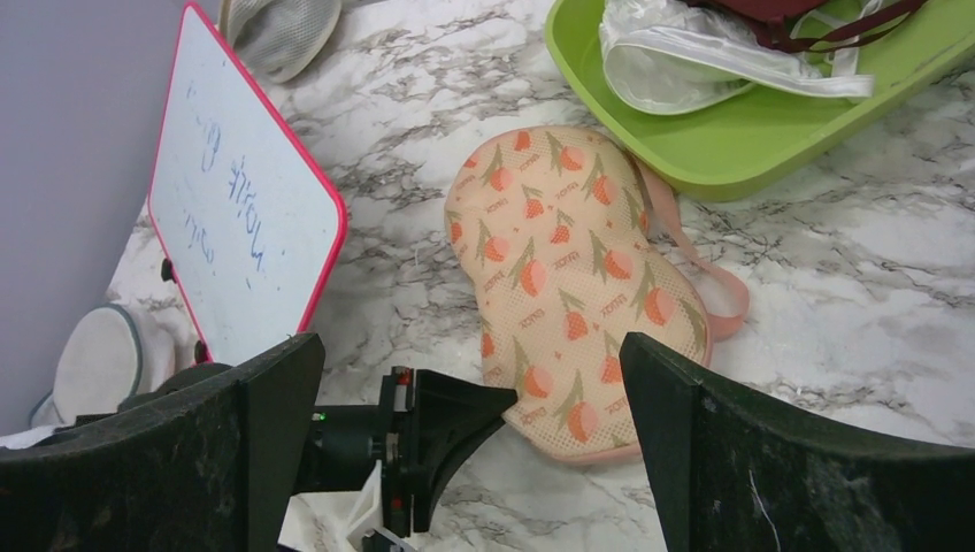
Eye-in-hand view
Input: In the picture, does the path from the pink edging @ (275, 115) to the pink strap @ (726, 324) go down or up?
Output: down
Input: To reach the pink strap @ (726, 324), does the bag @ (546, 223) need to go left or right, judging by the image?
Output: right
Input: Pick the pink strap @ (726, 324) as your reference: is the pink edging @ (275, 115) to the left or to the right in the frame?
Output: left
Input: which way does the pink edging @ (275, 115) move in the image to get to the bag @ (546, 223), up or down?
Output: down
